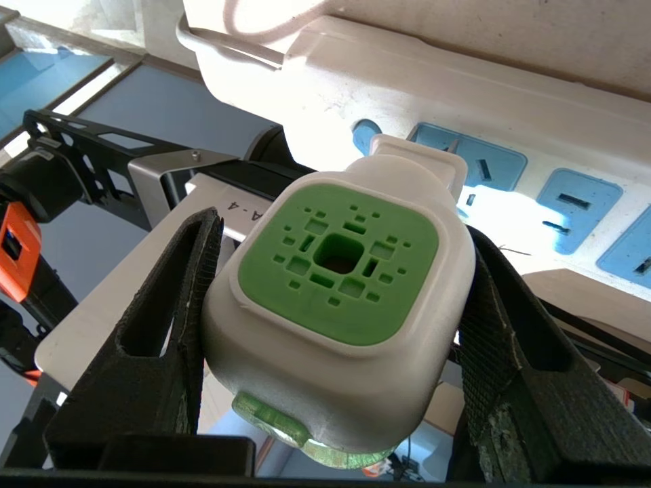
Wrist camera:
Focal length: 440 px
Along the camera's viewing axis, the surface at [24, 266] is 57.3 cm out.
The image puts the surface at [78, 434] at a depth of 6.3 cm.
The estimated depth of the surface at [459, 65] from the camera is 14.3 cm.
Of the surface at [618, 126] and the surface at [242, 195], the lower depth value goes to the surface at [618, 126].
The range from the camera to the surface at [157, 26] is 146.1 cm.
The estimated distance from the surface at [142, 74] to the surface at [78, 434] is 171.4 cm.
The camera is separated from the surface at [142, 74] by 152.3 cm.
